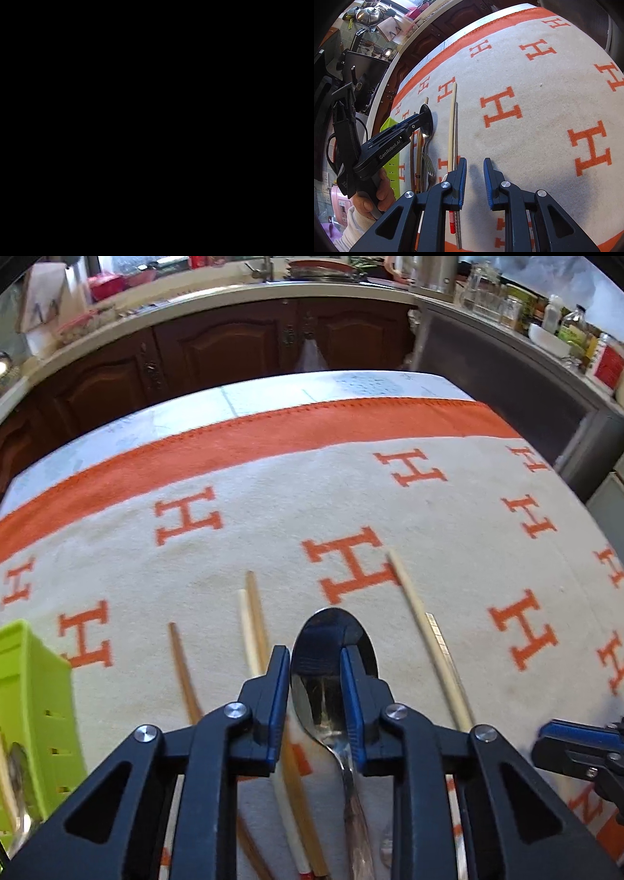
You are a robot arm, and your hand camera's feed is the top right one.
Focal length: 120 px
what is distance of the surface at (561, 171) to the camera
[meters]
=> Approximately 0.085 meters.
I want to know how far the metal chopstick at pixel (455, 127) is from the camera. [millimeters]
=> Approximately 168 millimeters.
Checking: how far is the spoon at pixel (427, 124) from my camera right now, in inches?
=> Approximately 7.7 inches.
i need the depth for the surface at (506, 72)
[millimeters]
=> Approximately 147 millimeters.
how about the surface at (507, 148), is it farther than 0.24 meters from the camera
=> No.
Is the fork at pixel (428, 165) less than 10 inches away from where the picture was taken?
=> Yes.
